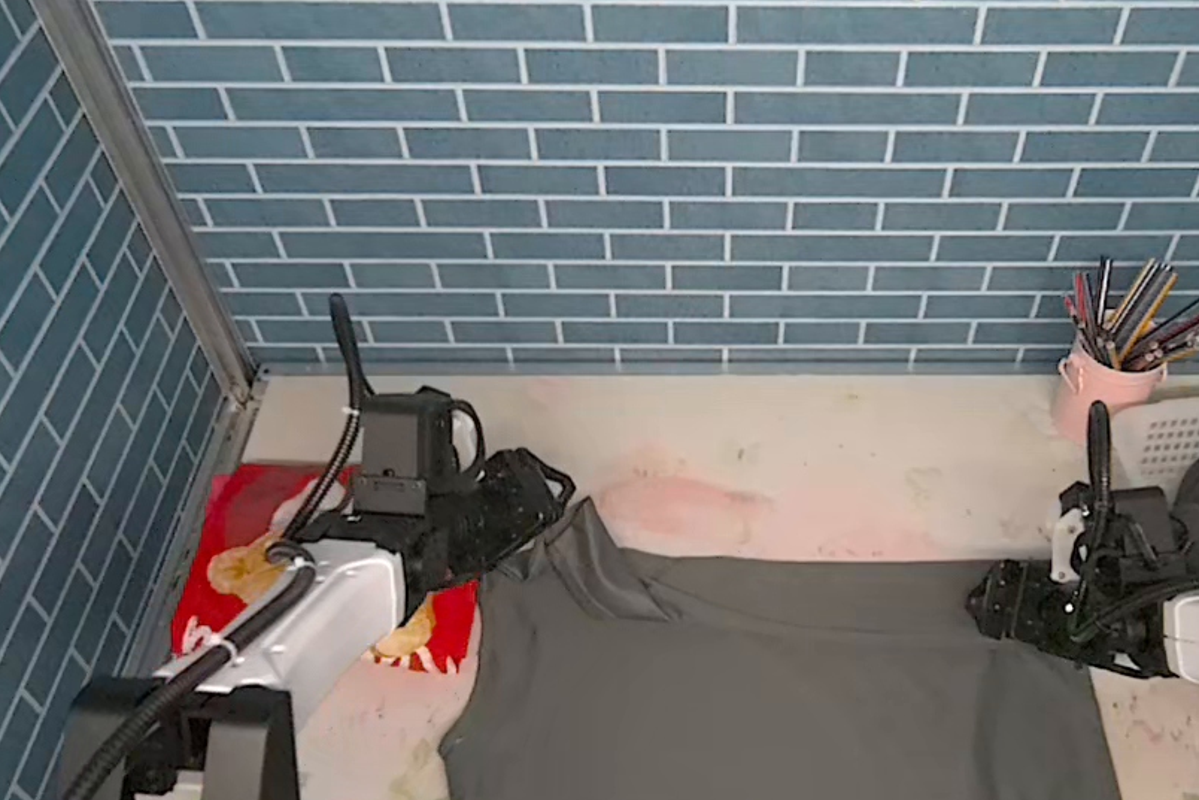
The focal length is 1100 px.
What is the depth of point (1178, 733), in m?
0.96
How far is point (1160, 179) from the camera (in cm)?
108.5
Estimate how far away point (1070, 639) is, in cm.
87.7
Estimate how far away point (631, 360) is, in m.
1.28
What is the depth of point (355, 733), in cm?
95.8
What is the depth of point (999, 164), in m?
1.06
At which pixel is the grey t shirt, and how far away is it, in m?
(640, 751), 0.946 m
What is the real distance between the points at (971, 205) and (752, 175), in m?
0.22
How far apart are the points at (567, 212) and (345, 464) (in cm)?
46.2
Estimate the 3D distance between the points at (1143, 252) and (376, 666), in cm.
86.5
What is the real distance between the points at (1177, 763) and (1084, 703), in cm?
8.9
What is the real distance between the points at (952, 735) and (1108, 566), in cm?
22.7
